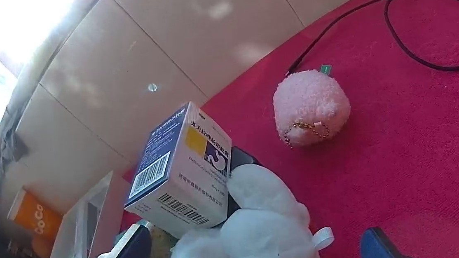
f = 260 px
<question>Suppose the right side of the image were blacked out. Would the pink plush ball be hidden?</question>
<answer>yes</answer>
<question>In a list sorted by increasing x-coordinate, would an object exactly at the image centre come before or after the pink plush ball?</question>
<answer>before</answer>
